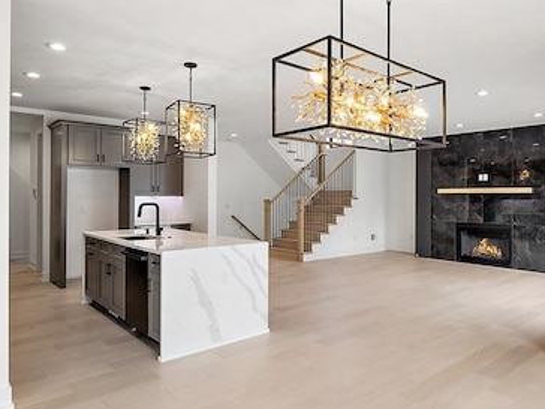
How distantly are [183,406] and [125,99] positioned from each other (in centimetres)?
450

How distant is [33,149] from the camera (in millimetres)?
7981

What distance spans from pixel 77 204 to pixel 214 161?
2347 mm

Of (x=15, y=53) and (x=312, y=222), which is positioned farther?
(x=312, y=222)

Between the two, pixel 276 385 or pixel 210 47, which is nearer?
pixel 276 385

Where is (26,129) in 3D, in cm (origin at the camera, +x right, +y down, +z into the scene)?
(-457, -141, 851)

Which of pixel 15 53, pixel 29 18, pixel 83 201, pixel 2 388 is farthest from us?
pixel 83 201

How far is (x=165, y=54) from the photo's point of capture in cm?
428

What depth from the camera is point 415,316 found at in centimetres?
484

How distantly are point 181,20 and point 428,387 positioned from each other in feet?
10.9

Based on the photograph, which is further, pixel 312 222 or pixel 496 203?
pixel 312 222

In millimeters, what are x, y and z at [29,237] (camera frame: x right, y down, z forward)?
(-4857, 654, 9181)

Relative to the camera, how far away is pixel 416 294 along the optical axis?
19.5ft

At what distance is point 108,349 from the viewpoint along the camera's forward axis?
401 cm

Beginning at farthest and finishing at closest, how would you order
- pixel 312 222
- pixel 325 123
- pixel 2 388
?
pixel 312 222 > pixel 2 388 > pixel 325 123

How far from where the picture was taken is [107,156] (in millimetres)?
7087

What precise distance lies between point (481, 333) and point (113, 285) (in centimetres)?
387

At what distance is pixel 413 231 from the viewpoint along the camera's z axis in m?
10.2

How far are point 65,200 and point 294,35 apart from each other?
4.71m

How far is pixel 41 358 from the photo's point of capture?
380 cm

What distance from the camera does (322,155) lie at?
1081 centimetres

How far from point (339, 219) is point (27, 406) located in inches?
296

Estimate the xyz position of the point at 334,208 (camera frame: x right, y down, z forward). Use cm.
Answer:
(149, 10, 1012)
